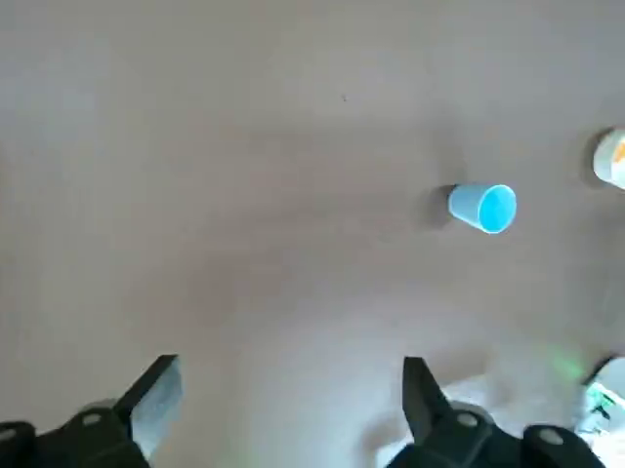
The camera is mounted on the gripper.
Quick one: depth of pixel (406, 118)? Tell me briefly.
From the lens, pixel (406, 118) is about 57.9 cm away.
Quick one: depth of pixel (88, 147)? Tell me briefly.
From the lens, pixel (88, 147) is about 45.0 cm away.
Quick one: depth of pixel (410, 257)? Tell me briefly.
From the lens, pixel (410, 257) is about 65.9 cm away.
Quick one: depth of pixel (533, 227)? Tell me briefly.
From the lens, pixel (533, 227) is about 73.8 cm away.
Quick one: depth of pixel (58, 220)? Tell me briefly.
From the lens, pixel (58, 220) is about 46.1 cm away.
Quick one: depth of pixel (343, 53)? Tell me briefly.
From the lens, pixel (343, 53) is about 51.8 cm away.
